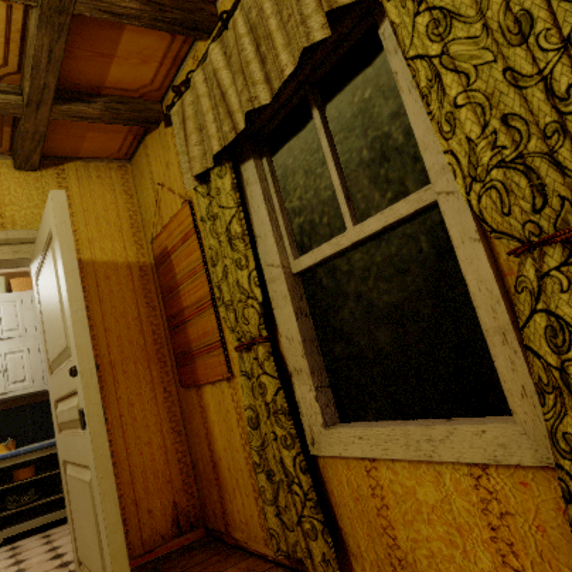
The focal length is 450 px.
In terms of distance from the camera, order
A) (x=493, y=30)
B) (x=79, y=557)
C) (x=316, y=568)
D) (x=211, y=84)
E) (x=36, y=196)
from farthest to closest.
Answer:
(x=36, y=196) → (x=79, y=557) → (x=211, y=84) → (x=316, y=568) → (x=493, y=30)

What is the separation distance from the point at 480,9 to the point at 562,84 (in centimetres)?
32

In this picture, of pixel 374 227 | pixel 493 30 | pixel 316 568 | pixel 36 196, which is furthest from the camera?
pixel 36 196

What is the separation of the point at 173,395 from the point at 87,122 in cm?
204

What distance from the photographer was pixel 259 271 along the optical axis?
229cm

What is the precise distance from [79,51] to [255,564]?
300 cm

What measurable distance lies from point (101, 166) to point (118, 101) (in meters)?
0.78

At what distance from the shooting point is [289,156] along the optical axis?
2158 mm

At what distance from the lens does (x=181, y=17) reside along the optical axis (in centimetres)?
224

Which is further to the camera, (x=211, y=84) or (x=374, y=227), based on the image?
(x=211, y=84)

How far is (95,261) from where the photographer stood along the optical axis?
3225 mm

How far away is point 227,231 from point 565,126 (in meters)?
1.48

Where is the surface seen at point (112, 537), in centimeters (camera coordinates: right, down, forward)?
(-76, 109, 190)

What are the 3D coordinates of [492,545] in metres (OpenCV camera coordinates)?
(0.61, 0.79, 1.46)

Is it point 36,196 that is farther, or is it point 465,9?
point 36,196

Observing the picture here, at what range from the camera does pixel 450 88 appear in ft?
4.12

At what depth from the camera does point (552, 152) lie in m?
1.12

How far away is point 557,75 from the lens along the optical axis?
1.06m

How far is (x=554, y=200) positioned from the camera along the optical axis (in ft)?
3.72

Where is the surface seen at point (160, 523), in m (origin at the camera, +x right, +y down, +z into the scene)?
(-0.86, 1.60, 3.00)

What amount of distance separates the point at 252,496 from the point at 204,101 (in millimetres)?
2152

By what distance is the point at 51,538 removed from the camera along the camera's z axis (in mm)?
3908

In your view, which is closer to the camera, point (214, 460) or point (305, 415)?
point (305, 415)
